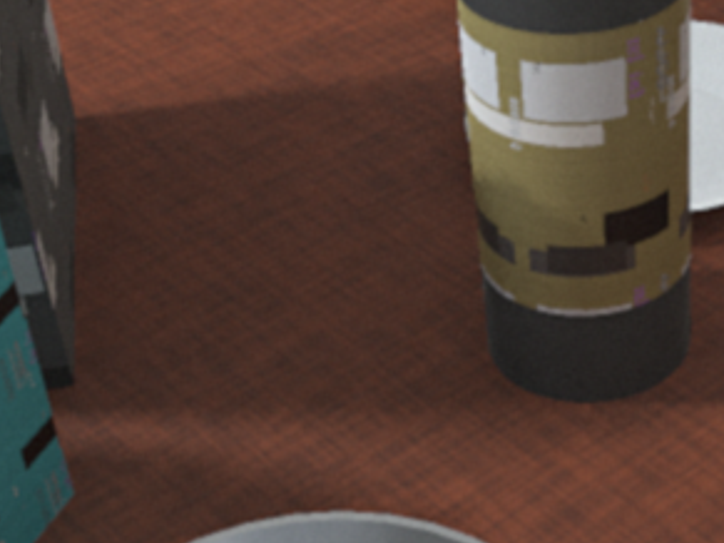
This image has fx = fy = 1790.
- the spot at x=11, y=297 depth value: 57.3 centimeters
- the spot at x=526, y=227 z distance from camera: 59.8 centimeters
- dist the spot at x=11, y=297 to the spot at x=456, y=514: 16.1 centimeters
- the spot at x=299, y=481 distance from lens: 62.1 centimeters
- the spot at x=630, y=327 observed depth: 61.7 centimeters
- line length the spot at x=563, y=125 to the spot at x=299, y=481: 15.5 centimeters
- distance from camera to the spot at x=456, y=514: 59.9 centimeters
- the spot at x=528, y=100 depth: 56.6 centimeters
